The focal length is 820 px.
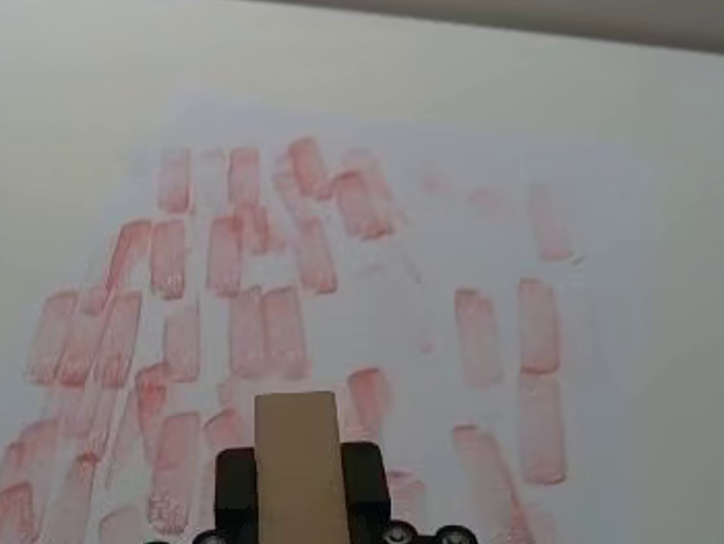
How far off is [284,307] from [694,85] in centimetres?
20.6

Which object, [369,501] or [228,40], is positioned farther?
[228,40]

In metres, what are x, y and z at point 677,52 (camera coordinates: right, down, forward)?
(0.141, -0.099, 0.380)

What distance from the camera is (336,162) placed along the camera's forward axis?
13.37 inches

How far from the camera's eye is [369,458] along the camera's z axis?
0.16m

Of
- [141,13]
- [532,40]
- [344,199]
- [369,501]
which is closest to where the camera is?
[369,501]

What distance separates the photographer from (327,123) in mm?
356

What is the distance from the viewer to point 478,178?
1.082 ft

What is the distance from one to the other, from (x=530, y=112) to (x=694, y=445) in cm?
16.0

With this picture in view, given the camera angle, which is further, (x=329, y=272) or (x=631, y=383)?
(x=329, y=272)

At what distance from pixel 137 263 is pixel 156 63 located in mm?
135

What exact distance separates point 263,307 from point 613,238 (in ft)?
0.42

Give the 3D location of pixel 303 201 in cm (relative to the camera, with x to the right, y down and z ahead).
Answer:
(-2.4, -2.8, 32.4)

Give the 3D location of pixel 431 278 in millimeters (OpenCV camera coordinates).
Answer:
(24, 2, 297)

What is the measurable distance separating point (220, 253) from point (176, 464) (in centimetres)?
9.0

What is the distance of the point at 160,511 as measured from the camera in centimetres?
23.5

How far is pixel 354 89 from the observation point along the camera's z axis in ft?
1.22

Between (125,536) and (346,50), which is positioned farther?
(346,50)

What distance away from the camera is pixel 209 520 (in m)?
0.23

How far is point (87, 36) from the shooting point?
1.357ft

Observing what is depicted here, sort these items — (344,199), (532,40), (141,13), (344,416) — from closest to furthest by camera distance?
1. (344,416)
2. (344,199)
3. (532,40)
4. (141,13)

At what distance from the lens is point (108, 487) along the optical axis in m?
0.24

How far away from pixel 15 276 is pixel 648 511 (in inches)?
9.10
